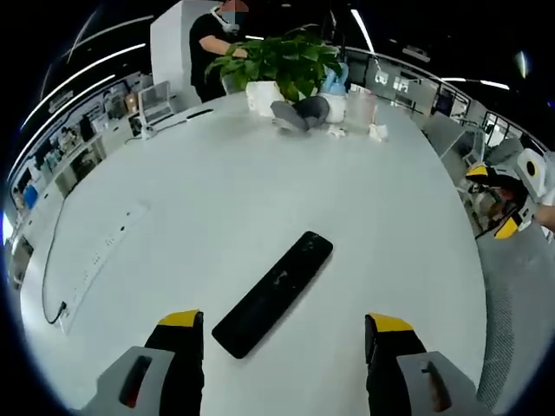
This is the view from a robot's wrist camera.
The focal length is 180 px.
Input: Not the length, the width: how wide is the long black remote control?
A: 2.3 cm
B: 3.8 cm
C: 6.2 cm
D: 1.4 cm
Output: B
Input: For my depth test, please say which of the long black remote control and the white round table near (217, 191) is the farther object.
A: the long black remote control
B: the white round table
Output: B
